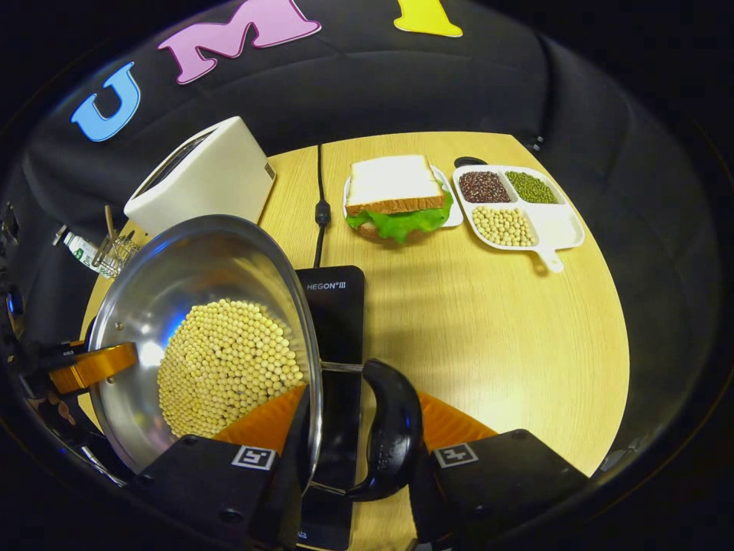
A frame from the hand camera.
1. Say the depth of the surface at (391, 361).
about 0.192 metres
2. What's the distance from my viewpoint to the surface at (345, 453)?
about 0.127 metres
3. How far from the surface at (478, 409) is the surface at (394, 189)?
about 0.237 metres
4. What distance separates the surface at (478, 409) from the camera?
about 0.154 metres
5. depth of the surface at (506, 267)
about 0.215 metres
6. By what amount is the surface at (394, 189) deeper than the surface at (216, 337)?
about 0.044 metres
